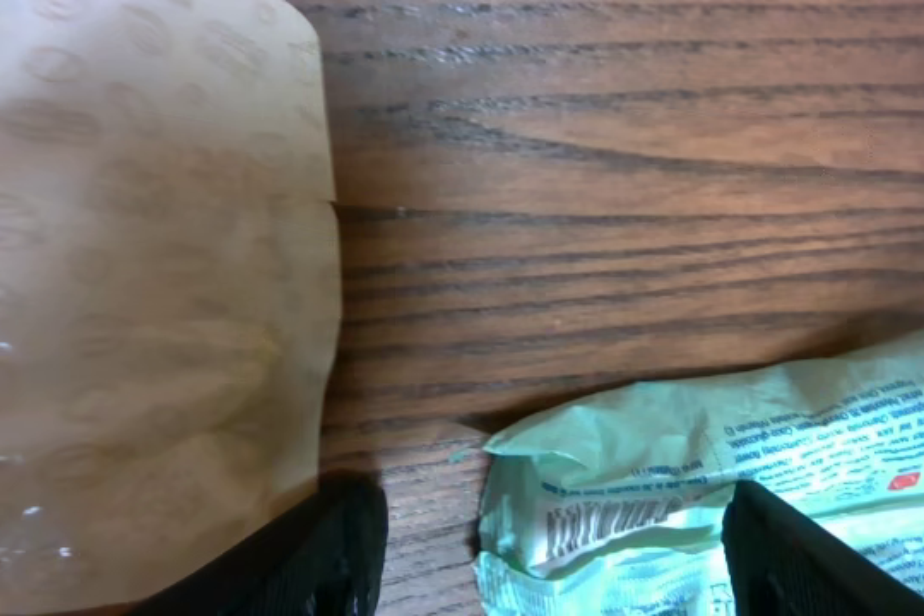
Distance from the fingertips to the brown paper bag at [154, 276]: 68 millimetres.
